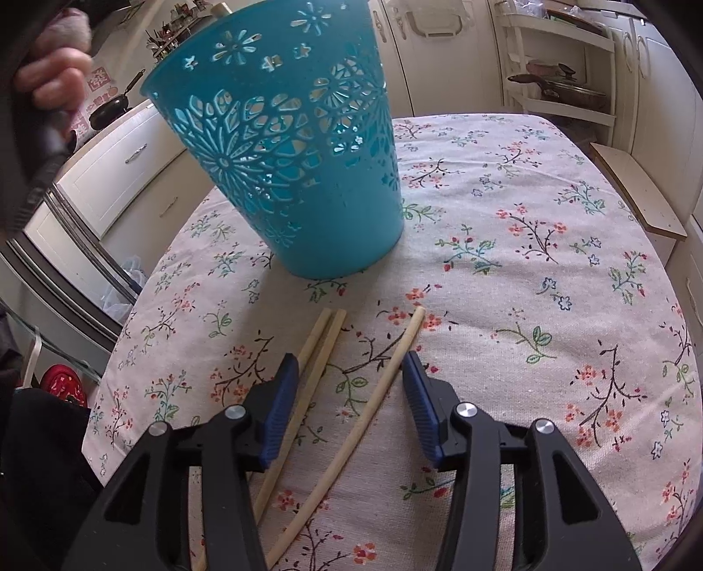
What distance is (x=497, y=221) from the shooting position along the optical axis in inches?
6.41

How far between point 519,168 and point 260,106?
21.7cm

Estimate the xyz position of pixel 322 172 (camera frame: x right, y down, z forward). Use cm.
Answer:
(-1.3, -5.5, 11.3)

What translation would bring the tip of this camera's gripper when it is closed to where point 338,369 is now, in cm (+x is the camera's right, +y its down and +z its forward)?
(-0.8, 0.2, 0.6)

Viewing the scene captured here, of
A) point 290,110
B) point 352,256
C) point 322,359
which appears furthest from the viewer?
point 352,256

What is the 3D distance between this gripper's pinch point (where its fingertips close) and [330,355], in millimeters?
18

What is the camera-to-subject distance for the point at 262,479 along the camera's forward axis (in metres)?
0.107

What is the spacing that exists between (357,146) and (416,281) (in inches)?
3.25

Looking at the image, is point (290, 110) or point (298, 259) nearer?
point (290, 110)

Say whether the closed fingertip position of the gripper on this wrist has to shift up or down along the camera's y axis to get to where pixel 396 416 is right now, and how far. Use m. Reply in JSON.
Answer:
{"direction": "down", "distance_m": 0.019}

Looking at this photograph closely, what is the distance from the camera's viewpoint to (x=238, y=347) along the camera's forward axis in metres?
0.163

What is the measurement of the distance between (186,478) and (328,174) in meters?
0.134

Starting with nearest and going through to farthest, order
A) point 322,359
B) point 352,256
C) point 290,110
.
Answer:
1. point 290,110
2. point 322,359
3. point 352,256

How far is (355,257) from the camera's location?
0.163 meters

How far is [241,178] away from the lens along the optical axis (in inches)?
4.35

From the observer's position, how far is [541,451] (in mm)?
52

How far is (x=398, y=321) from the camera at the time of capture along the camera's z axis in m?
0.143

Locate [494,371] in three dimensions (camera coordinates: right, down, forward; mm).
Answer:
(66, 36, 108)

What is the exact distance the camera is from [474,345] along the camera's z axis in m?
0.121

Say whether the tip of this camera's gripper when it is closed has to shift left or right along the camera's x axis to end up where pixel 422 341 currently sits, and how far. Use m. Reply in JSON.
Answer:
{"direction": "right", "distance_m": 0.034}

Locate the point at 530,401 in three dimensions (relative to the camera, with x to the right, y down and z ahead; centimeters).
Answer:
(7.9, 4.8, 9.3)

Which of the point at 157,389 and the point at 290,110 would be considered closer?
the point at 290,110

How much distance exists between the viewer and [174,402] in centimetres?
14.8

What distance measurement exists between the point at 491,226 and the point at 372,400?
13.4cm

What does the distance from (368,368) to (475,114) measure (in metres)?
0.347

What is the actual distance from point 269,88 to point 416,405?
0.131 meters
